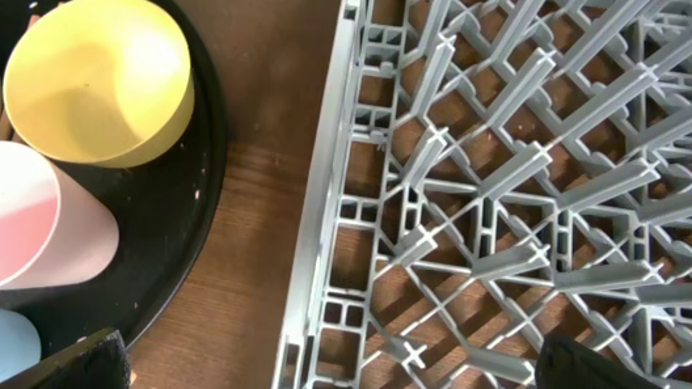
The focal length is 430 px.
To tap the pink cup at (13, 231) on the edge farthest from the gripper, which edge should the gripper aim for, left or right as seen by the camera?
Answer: left
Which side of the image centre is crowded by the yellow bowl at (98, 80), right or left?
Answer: left
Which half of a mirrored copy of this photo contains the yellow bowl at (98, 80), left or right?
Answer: right
